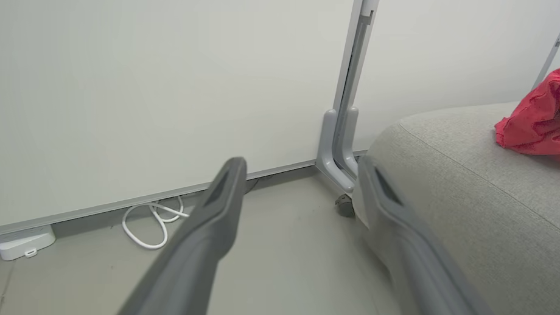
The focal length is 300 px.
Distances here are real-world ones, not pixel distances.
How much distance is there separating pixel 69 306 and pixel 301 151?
59.2 cm

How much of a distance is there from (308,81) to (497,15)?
720 millimetres

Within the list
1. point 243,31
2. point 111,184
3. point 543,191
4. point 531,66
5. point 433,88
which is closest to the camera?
point 543,191

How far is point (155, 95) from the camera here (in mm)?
594

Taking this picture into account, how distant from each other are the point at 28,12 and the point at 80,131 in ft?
0.679

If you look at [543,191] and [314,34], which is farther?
[314,34]

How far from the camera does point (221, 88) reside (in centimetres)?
64.3

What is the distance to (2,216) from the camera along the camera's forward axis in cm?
59.6

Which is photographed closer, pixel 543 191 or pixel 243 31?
pixel 543 191

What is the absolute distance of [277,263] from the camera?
66.7 centimetres

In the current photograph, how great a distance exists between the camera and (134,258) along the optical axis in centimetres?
65.9

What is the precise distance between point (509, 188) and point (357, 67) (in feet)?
1.642

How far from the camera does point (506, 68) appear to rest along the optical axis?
1.059 metres

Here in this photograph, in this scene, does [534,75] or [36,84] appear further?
[534,75]

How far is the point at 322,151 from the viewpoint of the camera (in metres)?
0.875

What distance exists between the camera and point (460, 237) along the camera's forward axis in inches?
16.20

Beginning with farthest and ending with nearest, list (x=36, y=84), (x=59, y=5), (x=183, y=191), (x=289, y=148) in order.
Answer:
(x=289, y=148) → (x=183, y=191) → (x=36, y=84) → (x=59, y=5)

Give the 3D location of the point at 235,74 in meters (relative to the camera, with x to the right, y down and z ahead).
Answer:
(-0.094, -0.178, 0.639)

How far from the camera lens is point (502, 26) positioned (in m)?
0.911

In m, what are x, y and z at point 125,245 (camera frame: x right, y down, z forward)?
(-0.335, 0.192, 0.684)

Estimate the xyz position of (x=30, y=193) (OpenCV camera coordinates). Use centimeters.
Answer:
(-47.0, 6.8, 59.6)

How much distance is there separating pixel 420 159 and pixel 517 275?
209 mm

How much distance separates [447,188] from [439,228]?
0.210 feet
